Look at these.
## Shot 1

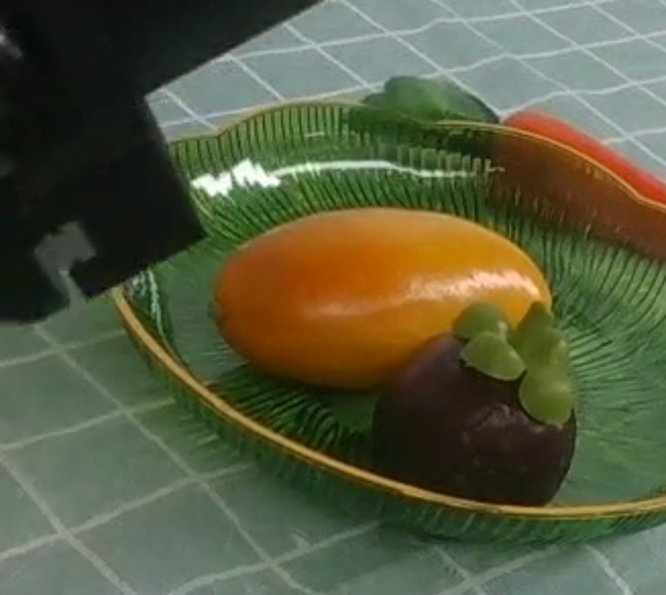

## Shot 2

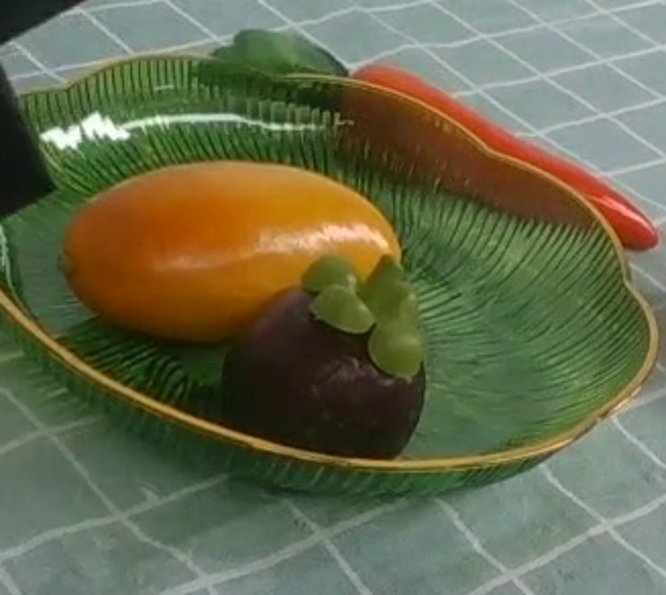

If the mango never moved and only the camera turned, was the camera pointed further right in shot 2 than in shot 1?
yes
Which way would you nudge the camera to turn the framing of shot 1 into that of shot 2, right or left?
right
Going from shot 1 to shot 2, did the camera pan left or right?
right
